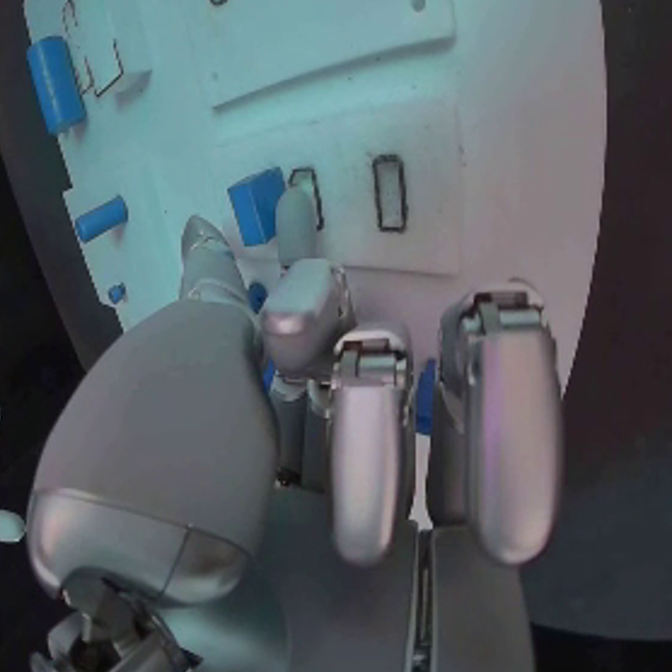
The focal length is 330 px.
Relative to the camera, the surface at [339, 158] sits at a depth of 0.121 m.
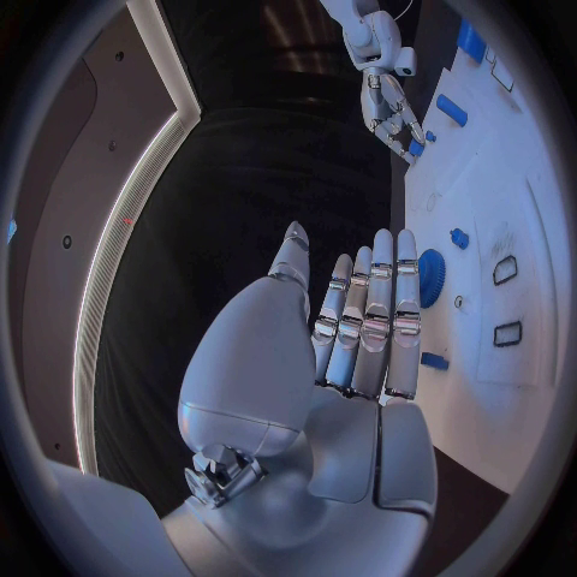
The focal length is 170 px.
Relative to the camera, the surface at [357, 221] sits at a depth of 0.669 m.
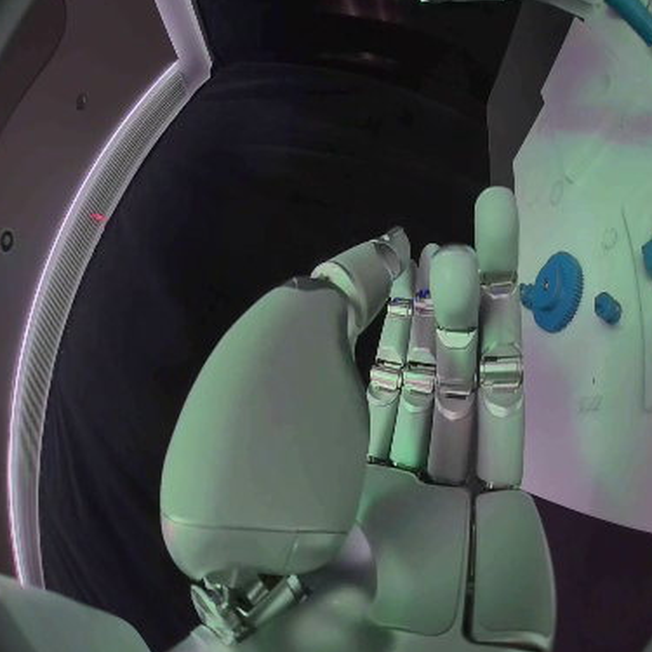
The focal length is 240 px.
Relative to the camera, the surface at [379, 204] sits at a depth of 0.695 m.
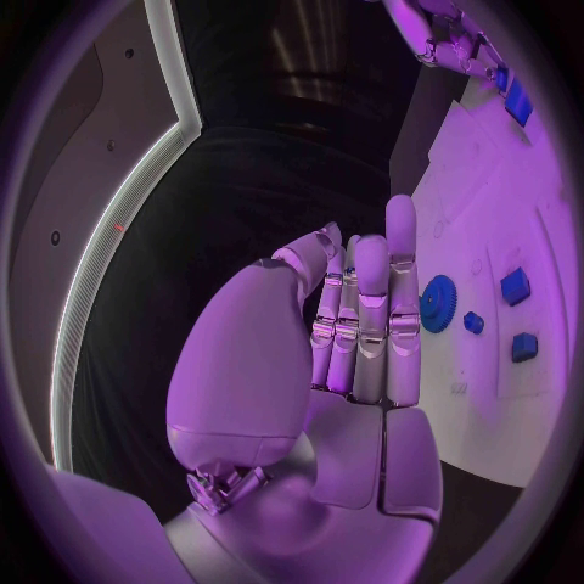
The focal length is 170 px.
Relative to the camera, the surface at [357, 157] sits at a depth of 0.824 m.
